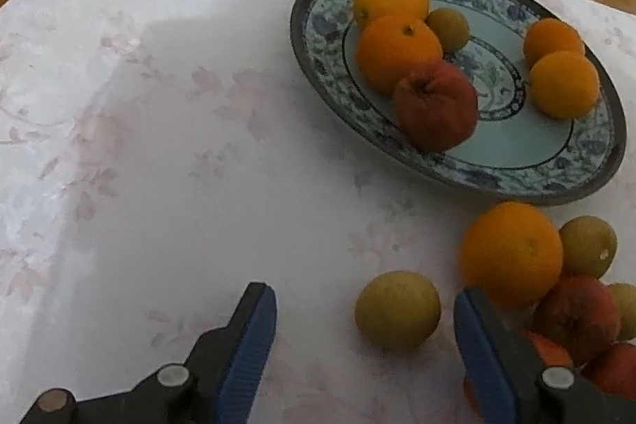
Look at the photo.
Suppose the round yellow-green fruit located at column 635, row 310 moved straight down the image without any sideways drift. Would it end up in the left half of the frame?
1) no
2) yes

1

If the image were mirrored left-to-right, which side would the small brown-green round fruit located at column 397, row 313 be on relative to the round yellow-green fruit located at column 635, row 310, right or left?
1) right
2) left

1

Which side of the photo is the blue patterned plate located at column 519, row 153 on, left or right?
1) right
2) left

1

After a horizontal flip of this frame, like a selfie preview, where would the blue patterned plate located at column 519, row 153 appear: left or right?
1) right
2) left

2

